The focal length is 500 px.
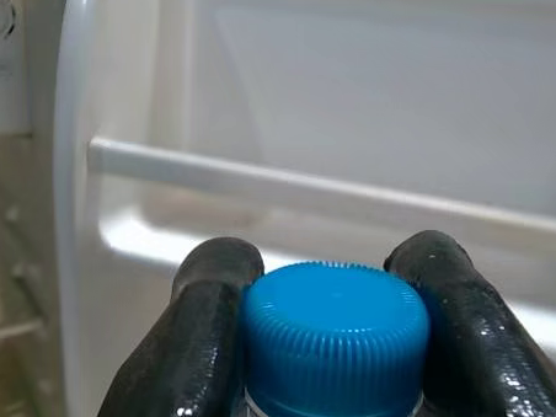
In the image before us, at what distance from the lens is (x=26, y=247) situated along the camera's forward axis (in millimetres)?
509

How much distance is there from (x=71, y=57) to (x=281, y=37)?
0.10m

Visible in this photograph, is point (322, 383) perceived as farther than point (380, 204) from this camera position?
No

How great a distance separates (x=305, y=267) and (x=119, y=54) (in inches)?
7.39

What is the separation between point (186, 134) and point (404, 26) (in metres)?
0.12

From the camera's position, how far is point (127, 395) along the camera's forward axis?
0.06m

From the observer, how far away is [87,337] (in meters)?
0.25

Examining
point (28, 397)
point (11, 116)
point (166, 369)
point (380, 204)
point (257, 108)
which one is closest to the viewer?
point (166, 369)

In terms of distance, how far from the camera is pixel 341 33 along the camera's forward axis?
0.24 meters

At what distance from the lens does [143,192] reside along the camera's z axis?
24.4 centimetres

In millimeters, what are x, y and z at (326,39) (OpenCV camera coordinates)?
(23, -80, 241)

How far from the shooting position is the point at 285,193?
0.20 meters

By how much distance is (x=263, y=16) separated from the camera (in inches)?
9.75

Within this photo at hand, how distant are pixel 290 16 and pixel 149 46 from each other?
0.07 meters

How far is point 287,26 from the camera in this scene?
9.67 inches

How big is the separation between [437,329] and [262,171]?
141 millimetres

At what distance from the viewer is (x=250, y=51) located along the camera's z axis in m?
0.26

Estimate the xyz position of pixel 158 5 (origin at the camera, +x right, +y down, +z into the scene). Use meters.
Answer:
(-0.058, -0.098, 0.247)

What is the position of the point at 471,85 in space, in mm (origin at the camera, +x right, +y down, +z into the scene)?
(88, -56, 226)

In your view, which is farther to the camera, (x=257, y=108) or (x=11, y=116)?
(x=11, y=116)

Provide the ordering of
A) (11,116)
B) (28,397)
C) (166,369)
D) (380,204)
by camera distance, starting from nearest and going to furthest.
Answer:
1. (166,369)
2. (380,204)
3. (11,116)
4. (28,397)

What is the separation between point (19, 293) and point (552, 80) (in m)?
0.54

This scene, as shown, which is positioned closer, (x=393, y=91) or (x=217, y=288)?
(x=217, y=288)
